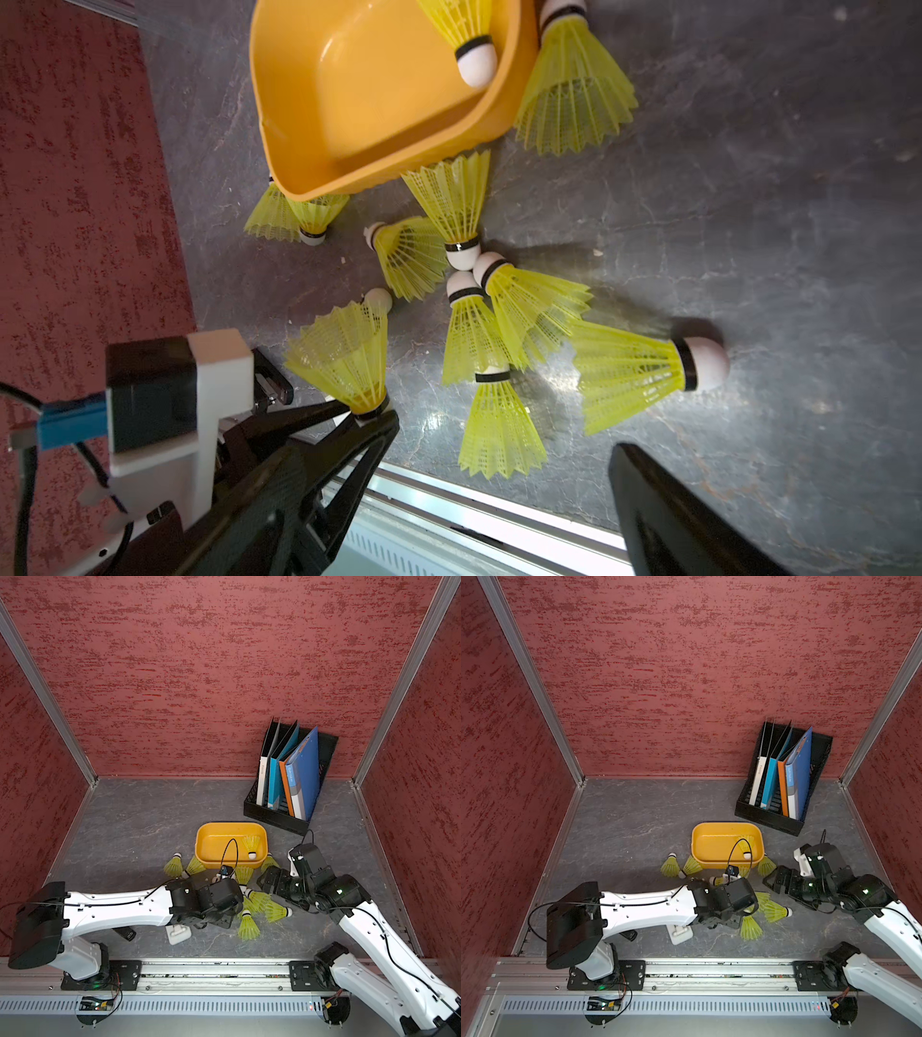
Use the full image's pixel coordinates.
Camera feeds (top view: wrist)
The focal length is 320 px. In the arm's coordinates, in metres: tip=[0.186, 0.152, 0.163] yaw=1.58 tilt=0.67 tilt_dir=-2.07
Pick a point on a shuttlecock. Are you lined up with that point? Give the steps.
Shuttlecock: at (343, 360)
Going straight down, the gripper lands at: (587, 330)
Error right in the picture ≈ -0.110 m
Error up in the picture ≈ -0.009 m
Picture right, in the arm's axes = (cos(yaw), sin(yaw)) = (cos(1.58), sin(1.58)) = (-0.009, 1.000)
Picture up, in the arm's axes = (-sin(yaw), cos(yaw)) = (-1.000, -0.009)
Move = error right * picture right + error up * picture up = -0.110 * (-0.009, 1.000) + (-0.009) * (-1.000, -0.009) = (0.010, -0.110) m
New position = tip + move = (0.186, 0.152) + (0.010, -0.110) = (0.196, 0.042) m
Length of the move = sqrt(0.010^2 + (-0.110)^2) = 0.110 m
Lined up (within 0.02 m)? 0.110 >= 0.02, so no
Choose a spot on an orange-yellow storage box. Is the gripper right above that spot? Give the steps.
Orange-yellow storage box: at (399, 169)
Going straight down, the gripper lands at: (587, 330)
Error right in the picture ≈ -0.120 m
Error up in the picture ≈ 0.102 m
Picture right, in the arm's axes = (cos(yaw), sin(yaw)) = (cos(1.58), sin(1.58)) = (-0.009, 1.000)
Picture up, in the arm's axes = (-sin(yaw), cos(yaw)) = (-1.000, -0.009)
Move = error right * picture right + error up * picture up = -0.120 * (-0.009, 1.000) + 0.102 * (-1.000, -0.009) = (-0.101, -0.121) m
New position = tip + move = (0.186, 0.152) + (-0.101, -0.121) = (0.085, 0.031) m
Length of the move = sqrt((-0.101)^2 + (-0.121)^2) = 0.158 m
Lined up (within 0.02 m)? 0.158 >= 0.02, so no
